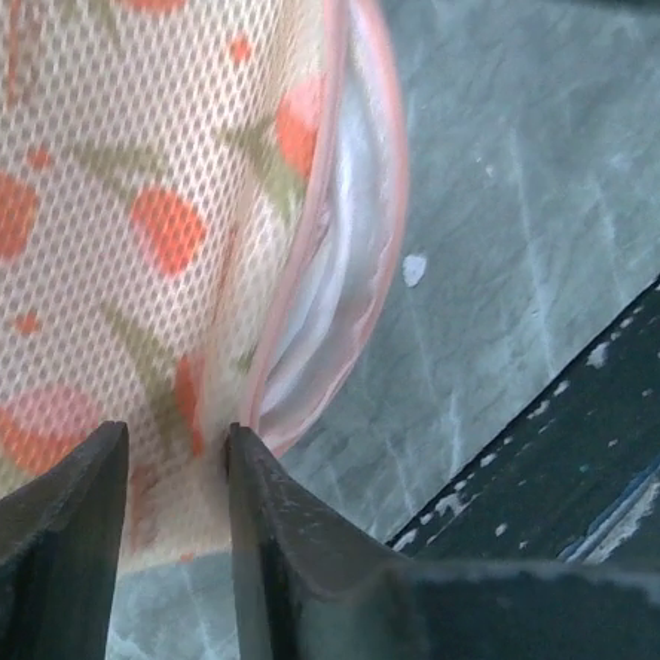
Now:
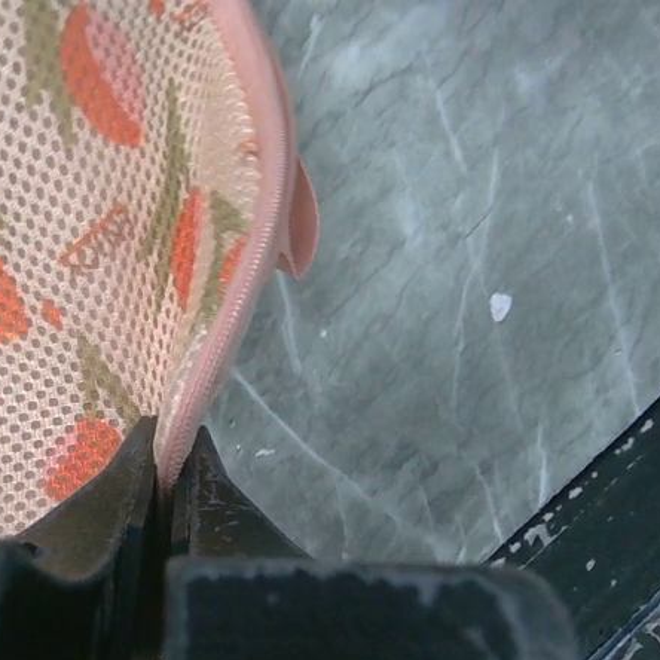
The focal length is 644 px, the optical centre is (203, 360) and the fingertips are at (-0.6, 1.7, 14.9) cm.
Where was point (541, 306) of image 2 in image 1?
[457, 268]
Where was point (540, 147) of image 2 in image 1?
[460, 90]
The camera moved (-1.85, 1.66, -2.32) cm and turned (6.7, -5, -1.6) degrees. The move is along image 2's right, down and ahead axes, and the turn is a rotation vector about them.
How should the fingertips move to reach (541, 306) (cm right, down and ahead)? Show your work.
In image 1: (457, 268)
Lens distortion: small
Without the rotation = (457, 268) rotated by (-6.7, 5, 1.6) degrees = (523, 350)
Disparity in y = 350 - 306 = 44 px
Pixels from centre = 350 - 360 = -10 px
Depth = (focal length * move down - pixels from centre * move ahead) / disparity = (644 * 1.66 - (-10) * (-2.32)) / 44 = (1069.04 - 23.2) / 44 = 1045.84 / 44 = 23.8 cm
Right of the camera: about 12.6 cm
Down from the camera: about -2.0 cm
From the fingertips = (right, down, depth) - fingertips = (12.6, -2.0, 23.8) - (-0.6, 1.7, 14.9) = (13.2, -3.7, 8.9) cm
Between the fingers? no
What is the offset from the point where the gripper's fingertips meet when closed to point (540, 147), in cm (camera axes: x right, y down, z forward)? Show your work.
In image 1: (460, 90)
Lens distortion: small
Without the rotation = (460, 90) rotated by (-6.7, 5, 1.6) degrees = (522, 174)
Disparity in y = 174 - 147 = 27 px
Pixels from centre = 174 - 360 = -186 px
Depth = (focal length * move down - pixels from centre * move ahead) / disparity = (644 * 1.66 - (-186) * (-2.32)) / 27 = (1069.04 - 431.52) / 27 = 637.52 / 27 = 23.6 cm
Right of the camera: about 12.5 cm
Down from the camera: about -7.9 cm
From the fingertips = (right, down, depth) - fingertips = (12.5, -7.9, 23.6) - (-0.6, 1.7, 14.9) = (13.1, -9.6, 8.7) cm
Between the fingers? no
